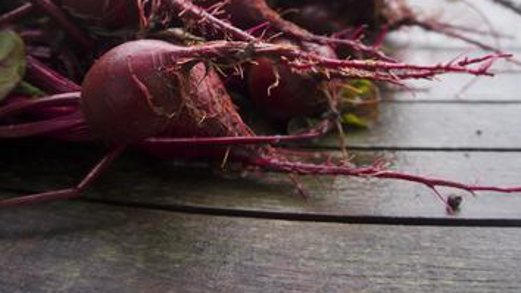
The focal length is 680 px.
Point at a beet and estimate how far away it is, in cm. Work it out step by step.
Position in the image: (155, 96)
Edges: (83, 84), (234, 108)
Span in the image = √((234 - 83)² + (108 - 84)²) = 153 px
Actual span ≈ 7.6 cm
Distance = focal length × actual span / span in the image = 680 × 7.6 / 153 = 33.8 cm
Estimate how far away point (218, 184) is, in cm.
38.1
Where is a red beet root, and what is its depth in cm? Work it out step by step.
Position in the image: (287, 89)
Edges: (247, 86), (325, 90)
Span in the image = √((325 - 247)² + (90 - 86)²) = 78 px
Actual span ≈ 4.8 cm
Distance = focal length × actual span / span in the image = 680 × 4.8 / 78 = 41.8 cm
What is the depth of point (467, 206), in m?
0.356
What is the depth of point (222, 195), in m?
0.371
